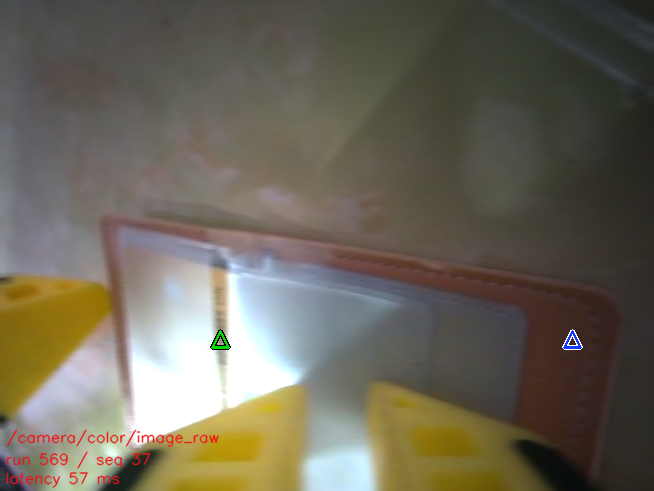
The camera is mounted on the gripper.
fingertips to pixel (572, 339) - 5.1 cm
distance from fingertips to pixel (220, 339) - 4.8 cm
